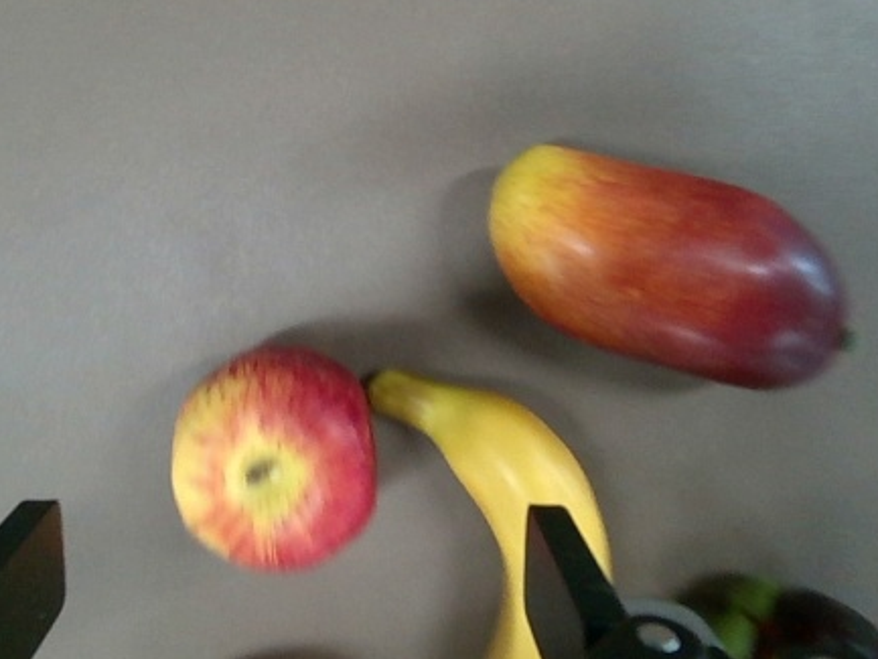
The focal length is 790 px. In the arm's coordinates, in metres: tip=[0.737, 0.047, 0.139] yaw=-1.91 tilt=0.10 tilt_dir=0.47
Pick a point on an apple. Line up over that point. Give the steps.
Apple: at (276, 455)
Where the gripper would land: (327, 446)
Error right in the picture ≈ -0.016 m
Error up in the picture ≈ -0.003 m
Picture right, in the arm's axes = (cos(yaw), sin(yaw)) = (cos(-1.91), sin(-1.91)) = (-0.333, -0.943)
Picture up, in the arm's axes = (-sin(yaw), cos(yaw)) = (0.943, -0.333)
Move = error right · picture right + error up · picture up = -0.016 · (-0.333, -0.943) + (-0.003) · (0.943, -0.333) = (0.002, 0.016) m
Goal = tip + move = (0.737, 0.047) + (0.002, 0.016) = (0.739, 0.063) m
Length of the move = √(0.002² + 0.016²) = 0.016 m
Lined up already (within 0.02 m)? 0.016 < 0.02, so yes
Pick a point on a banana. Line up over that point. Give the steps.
Banana: at (514, 465)
Where the gripper would land: (327, 446)
Error right in the picture ≈ 0.061 m
Error up in the picture ≈ -0.014 m
Picture right, in the arm's axes = (cos(yaw), sin(yaw)) = (cos(-1.91), sin(-1.91)) = (-0.333, -0.943)
Picture up, in the arm's axes = (-sin(yaw), cos(yaw)) = (0.943, -0.333)
Move = error right · picture right + error up · picture up = 0.061 · (-0.333, -0.943) + (-0.014) · (0.943, -0.333) = (-0.034, -0.053) m
Goal = tip + move = (0.737, 0.047) + (-0.034, -0.053) = (0.703, -0.006) m
Length of the move = √((-0.034)² + (-0.053)²) = 0.063 m
Lined up already (within 0.02 m)? 0.063 ≥ 0.02, so no
